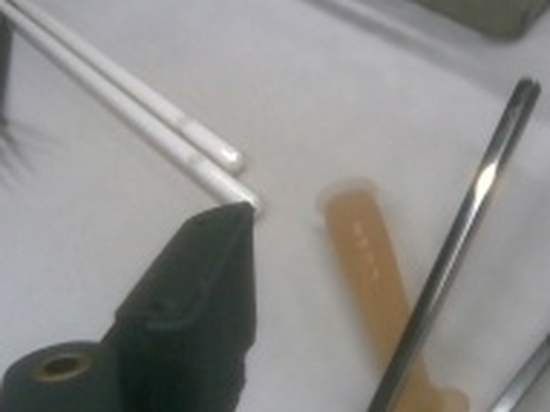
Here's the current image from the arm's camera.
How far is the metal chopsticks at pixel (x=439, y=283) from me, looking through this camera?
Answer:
I'd say 7.5 inches.
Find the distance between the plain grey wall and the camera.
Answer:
I'd need a view that shows the plain grey wall, and this one doesn't.
